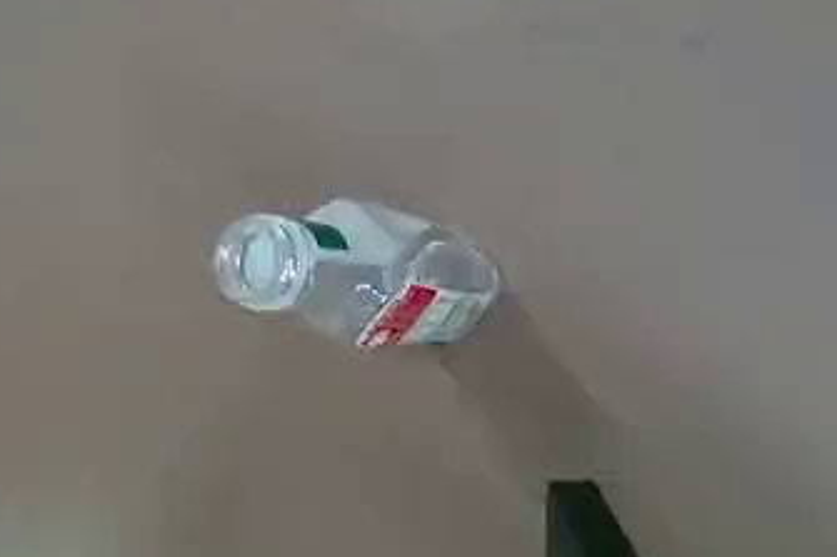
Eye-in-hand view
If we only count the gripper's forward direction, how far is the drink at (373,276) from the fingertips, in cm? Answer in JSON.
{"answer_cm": 27}
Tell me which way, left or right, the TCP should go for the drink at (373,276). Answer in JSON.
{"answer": "right"}
